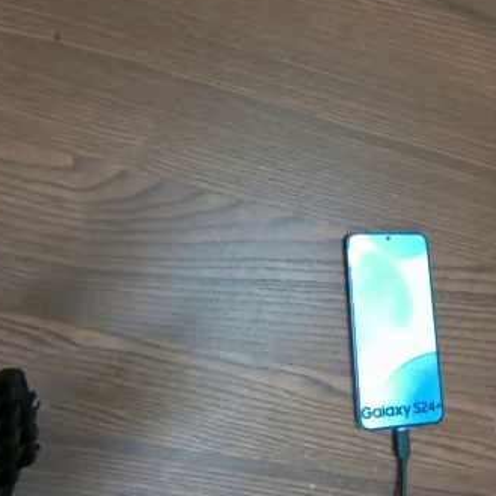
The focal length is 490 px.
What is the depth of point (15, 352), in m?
0.339
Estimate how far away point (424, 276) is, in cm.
41.8
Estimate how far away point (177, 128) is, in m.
0.398
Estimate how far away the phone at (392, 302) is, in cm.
39.5
